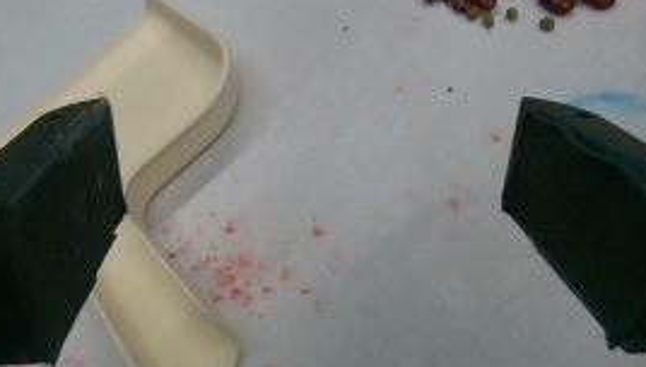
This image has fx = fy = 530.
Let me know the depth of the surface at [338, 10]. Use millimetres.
233
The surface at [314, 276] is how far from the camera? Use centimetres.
17.1
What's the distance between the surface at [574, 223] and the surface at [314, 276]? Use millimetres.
96
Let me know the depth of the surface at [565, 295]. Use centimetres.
15.2
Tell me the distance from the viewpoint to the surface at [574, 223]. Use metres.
0.090
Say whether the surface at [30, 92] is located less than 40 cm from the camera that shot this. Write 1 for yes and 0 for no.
1
